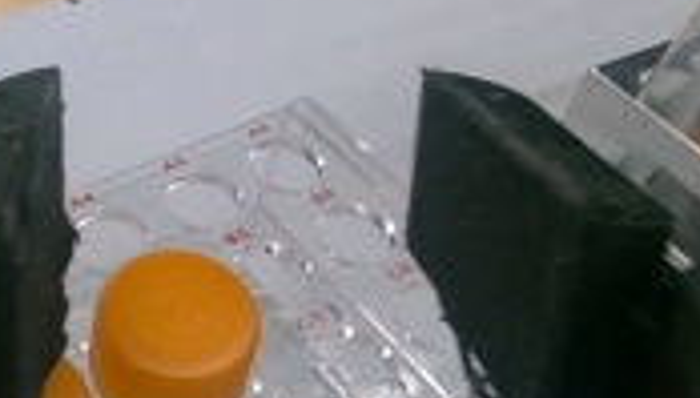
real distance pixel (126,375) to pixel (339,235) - 10 cm.
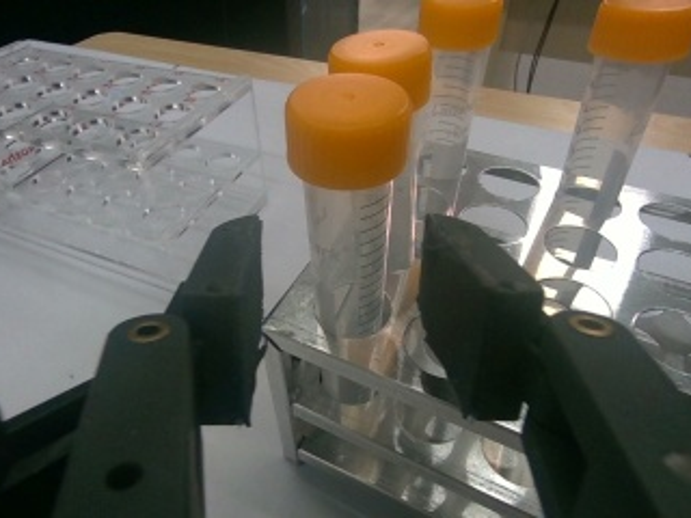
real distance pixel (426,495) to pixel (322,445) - 3 cm.
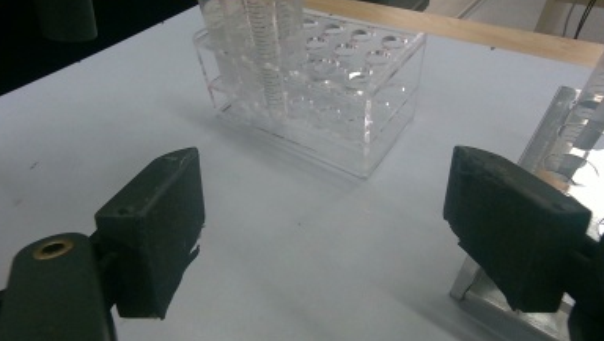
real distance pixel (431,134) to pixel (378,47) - 8 cm.
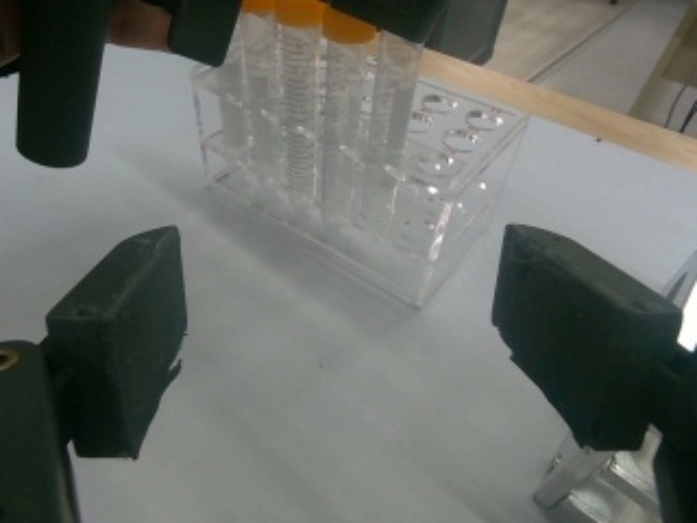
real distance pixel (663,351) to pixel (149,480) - 17 cm.
